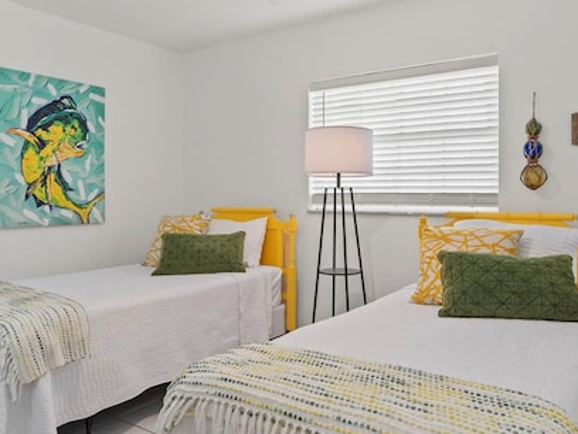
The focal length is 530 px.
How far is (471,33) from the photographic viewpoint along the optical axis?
3.13 m

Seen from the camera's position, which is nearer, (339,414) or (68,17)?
(339,414)

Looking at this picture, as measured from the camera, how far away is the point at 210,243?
3491mm

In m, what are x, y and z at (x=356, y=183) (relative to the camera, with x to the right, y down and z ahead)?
(0.48, -0.24, 3.72)

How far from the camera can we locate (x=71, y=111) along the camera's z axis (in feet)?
12.4

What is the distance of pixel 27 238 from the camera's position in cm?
358

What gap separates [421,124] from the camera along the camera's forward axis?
3399 millimetres

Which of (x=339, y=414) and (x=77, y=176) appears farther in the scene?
(x=77, y=176)

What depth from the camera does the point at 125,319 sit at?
2.67 meters

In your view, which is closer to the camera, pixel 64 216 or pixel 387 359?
pixel 387 359

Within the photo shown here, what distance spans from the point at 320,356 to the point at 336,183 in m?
2.12

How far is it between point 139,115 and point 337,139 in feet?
6.44

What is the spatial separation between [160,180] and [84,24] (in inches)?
53.0

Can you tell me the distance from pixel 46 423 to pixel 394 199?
237 centimetres

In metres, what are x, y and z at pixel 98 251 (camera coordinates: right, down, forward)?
(-1.45, 0.26, 4.03)

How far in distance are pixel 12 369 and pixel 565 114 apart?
117 inches

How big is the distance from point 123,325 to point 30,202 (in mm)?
1445

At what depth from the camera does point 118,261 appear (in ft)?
13.7

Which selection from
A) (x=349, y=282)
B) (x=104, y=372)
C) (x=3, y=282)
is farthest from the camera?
(x=349, y=282)

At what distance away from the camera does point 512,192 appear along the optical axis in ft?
9.93

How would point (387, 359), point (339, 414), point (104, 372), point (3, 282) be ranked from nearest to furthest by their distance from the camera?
1. point (339, 414)
2. point (387, 359)
3. point (104, 372)
4. point (3, 282)

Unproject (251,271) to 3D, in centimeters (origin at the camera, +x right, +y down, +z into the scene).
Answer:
(-26, 37, 362)

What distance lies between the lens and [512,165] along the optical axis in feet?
9.91
